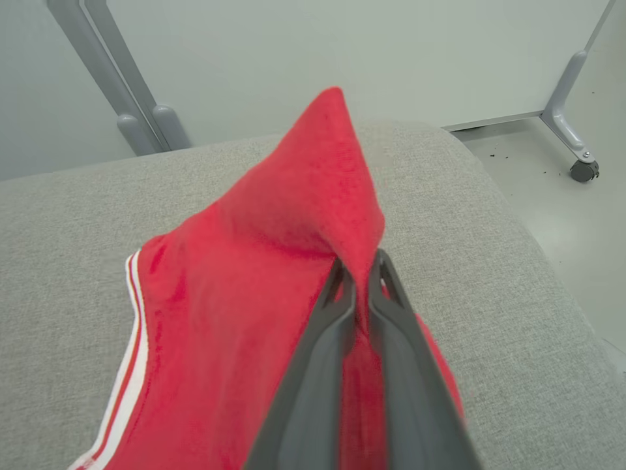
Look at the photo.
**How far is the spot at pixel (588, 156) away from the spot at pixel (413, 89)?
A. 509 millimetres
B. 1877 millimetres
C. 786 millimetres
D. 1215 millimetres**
A

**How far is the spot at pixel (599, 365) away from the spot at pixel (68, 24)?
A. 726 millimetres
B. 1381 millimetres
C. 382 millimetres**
A

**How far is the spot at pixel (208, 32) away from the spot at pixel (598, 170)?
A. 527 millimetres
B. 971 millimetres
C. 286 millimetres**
B

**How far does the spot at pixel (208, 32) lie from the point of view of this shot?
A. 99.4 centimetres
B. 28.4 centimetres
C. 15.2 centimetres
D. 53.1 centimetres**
D

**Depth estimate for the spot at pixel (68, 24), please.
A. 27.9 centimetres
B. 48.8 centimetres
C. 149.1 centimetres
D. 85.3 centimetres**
B

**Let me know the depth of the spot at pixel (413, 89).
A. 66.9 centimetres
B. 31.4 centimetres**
A

